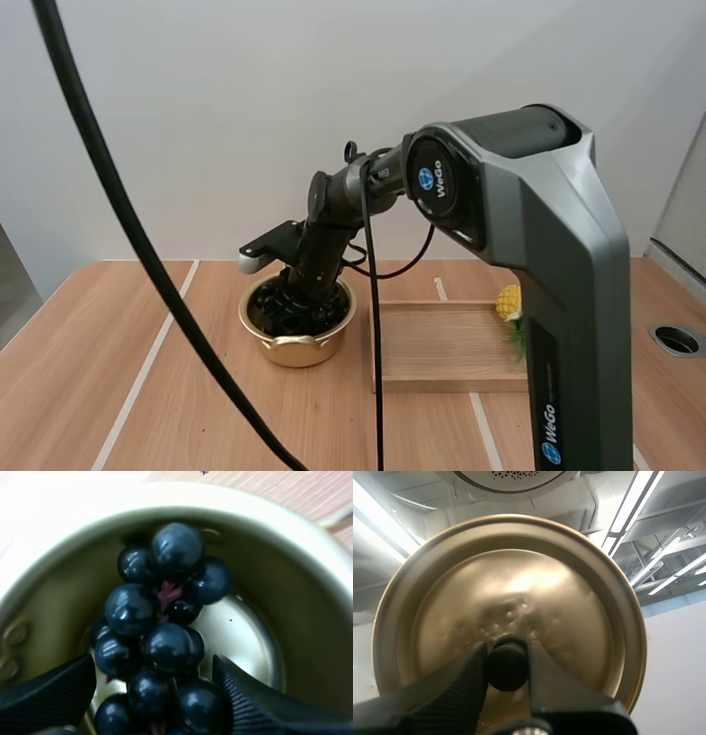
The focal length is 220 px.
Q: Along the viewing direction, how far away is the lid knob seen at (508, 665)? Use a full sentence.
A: The lid knob seen at (508, 665) appears at a camera distance of 0.11 metres.
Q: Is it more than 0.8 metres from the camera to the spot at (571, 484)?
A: Yep
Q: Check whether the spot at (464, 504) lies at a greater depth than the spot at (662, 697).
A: Yep
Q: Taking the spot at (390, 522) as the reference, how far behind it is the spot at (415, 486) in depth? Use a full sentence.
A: The front-to-back separation from the spot at (390, 522) back to the spot at (415, 486) is 0.39 metres.
